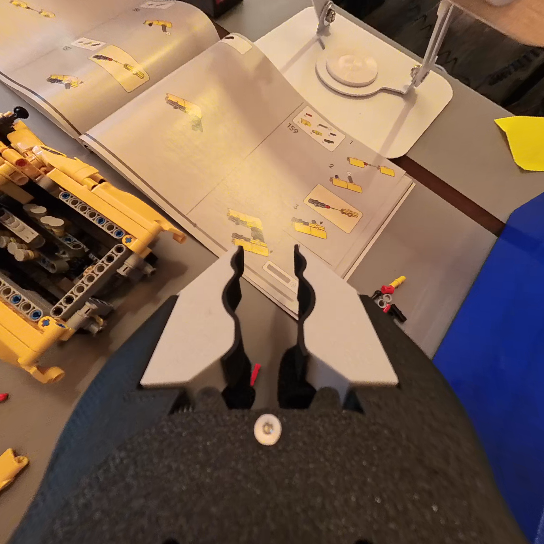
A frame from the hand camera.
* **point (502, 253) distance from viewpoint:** 8 inches.
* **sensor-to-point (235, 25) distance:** 11 inches.
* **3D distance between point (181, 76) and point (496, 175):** 14 inches.
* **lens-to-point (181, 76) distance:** 9 inches.
